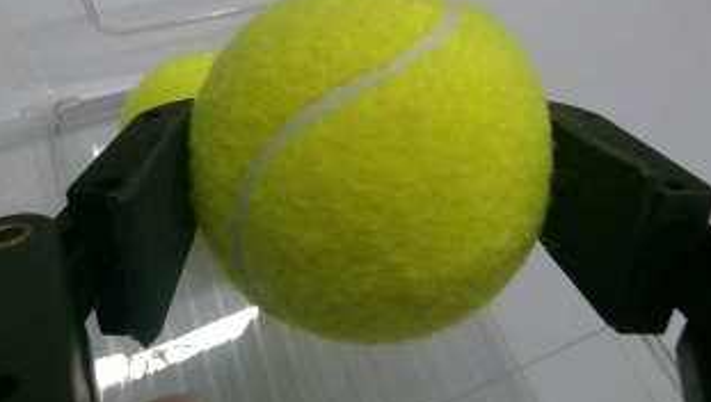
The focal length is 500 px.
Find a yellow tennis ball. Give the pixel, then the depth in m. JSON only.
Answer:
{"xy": [373, 154], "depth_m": 0.076}

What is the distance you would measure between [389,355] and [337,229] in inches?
5.05

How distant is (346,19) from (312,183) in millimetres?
28

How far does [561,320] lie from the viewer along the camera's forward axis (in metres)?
0.214

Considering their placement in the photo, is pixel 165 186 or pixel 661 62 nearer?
pixel 165 186

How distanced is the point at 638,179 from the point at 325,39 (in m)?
0.054

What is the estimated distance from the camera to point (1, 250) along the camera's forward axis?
0.224 ft

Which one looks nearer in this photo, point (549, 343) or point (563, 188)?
point (563, 188)

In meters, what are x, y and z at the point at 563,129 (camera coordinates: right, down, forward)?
(0.040, -0.014, 0.097)

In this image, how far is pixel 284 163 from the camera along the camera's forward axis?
0.079 m

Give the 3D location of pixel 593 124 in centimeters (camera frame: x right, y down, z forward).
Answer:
(4.6, -1.5, 9.7)

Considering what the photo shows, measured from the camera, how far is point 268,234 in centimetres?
8.3

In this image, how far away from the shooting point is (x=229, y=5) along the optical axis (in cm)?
26.5

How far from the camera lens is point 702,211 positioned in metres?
0.078

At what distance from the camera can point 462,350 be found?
0.200 meters

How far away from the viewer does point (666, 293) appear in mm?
84

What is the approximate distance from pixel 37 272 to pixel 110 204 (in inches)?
0.52

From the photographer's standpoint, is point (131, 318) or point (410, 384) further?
point (410, 384)
